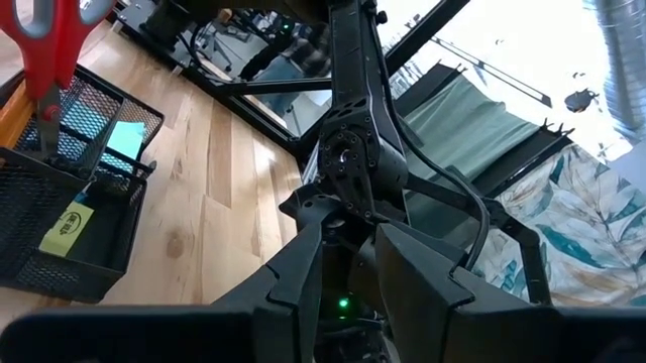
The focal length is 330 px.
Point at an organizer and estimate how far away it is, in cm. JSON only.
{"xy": [41, 186], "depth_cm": 16.5}
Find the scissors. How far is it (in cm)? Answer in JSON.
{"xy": [50, 38], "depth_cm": 18.1}
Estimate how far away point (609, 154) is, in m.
3.108
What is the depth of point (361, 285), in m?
0.255
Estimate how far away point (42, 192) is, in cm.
16.7
